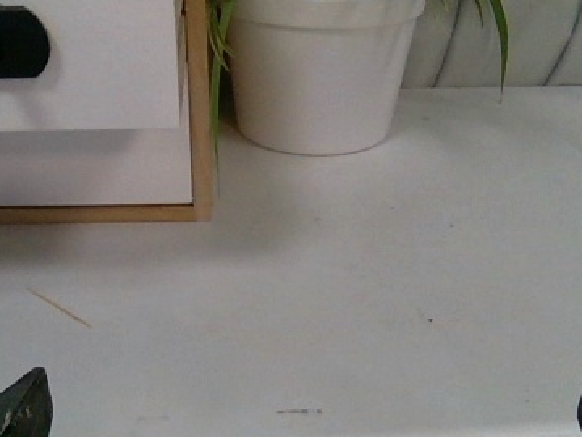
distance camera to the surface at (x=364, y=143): 55.5 cm
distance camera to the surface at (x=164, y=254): 40.5 cm
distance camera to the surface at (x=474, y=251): 42.8 cm
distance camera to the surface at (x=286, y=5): 45.6 cm
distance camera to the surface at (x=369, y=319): 36.0 cm
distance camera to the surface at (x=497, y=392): 31.5 cm
